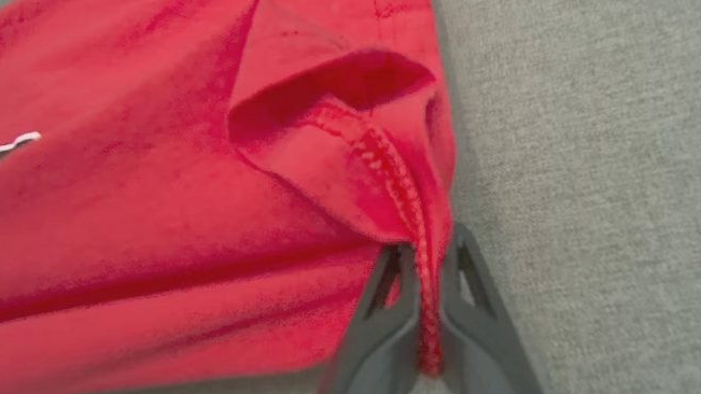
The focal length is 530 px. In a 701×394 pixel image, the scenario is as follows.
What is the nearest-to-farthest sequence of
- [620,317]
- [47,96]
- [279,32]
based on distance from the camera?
1. [620,317]
2. [279,32]
3. [47,96]

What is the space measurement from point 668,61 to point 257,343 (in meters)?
0.130

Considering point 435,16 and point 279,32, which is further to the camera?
point 435,16

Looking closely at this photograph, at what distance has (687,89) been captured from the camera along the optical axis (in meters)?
0.128

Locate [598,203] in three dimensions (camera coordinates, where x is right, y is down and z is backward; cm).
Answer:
(6.0, 0.2, -12.3)

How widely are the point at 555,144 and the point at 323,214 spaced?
63mm

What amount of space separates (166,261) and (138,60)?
0.336 feet

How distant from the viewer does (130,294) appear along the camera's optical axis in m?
0.151

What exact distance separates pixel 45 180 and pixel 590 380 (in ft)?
0.508

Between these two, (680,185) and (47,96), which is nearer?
(680,185)

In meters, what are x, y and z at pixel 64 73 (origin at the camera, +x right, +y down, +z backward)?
(-0.114, -0.049, -0.225)

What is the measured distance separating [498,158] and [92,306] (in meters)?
0.116

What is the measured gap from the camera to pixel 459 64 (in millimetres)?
161

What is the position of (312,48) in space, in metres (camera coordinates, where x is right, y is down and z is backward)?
(-0.010, -0.040, -0.144)

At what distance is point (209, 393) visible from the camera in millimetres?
142

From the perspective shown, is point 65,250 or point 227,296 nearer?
point 227,296

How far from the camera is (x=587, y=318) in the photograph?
112mm

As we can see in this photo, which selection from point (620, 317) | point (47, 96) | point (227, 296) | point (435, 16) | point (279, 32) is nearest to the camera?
point (620, 317)

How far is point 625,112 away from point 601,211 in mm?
30

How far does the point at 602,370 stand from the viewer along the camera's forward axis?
10.6cm

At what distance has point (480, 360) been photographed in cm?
7.1

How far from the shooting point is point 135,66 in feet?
0.690

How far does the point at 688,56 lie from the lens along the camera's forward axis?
13.2 cm
